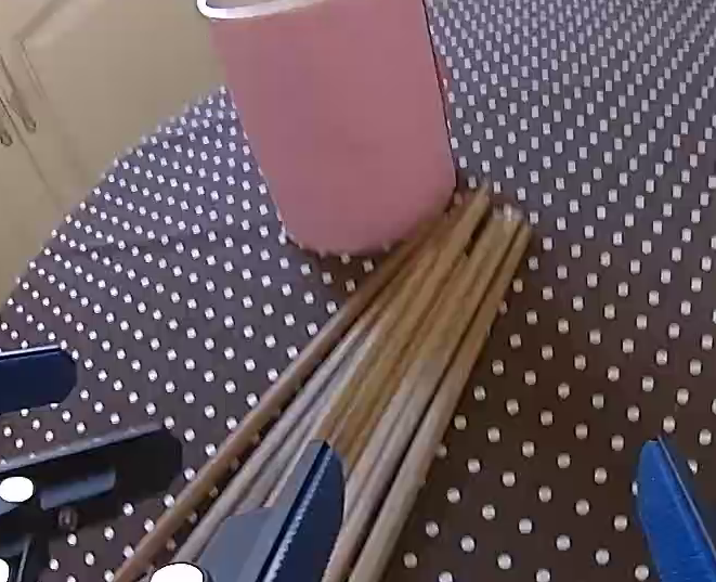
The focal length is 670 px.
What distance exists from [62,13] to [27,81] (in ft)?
0.362

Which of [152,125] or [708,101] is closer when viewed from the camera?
[708,101]

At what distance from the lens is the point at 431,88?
0.242m

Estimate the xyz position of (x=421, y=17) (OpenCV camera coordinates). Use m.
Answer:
(0.020, -0.098, 0.225)

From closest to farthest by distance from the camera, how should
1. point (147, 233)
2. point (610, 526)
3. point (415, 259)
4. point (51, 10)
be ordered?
point (610, 526)
point (415, 259)
point (147, 233)
point (51, 10)

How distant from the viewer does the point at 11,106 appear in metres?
0.867

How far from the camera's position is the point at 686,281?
0.214 m

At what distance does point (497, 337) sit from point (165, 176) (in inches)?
8.62

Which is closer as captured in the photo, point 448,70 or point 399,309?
point 399,309

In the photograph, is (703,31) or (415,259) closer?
(415,259)

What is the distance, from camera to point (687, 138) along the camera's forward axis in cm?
26.3

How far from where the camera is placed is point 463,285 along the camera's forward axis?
230 millimetres

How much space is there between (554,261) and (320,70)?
0.108m

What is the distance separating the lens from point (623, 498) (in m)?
0.170

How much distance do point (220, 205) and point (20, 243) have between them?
2.767 feet

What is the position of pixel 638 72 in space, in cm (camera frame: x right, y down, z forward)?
(14.0, -11.4, 30.8)

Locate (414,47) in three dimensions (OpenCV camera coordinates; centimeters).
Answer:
(1.8, -8.6, 22.5)

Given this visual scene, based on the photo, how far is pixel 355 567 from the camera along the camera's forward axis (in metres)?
0.175

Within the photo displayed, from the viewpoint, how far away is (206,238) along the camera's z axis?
0.997 feet

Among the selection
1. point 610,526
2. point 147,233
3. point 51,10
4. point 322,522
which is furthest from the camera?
point 51,10

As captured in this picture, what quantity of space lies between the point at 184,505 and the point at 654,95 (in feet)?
0.897

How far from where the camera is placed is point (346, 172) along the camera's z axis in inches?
9.64

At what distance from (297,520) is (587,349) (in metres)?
0.140
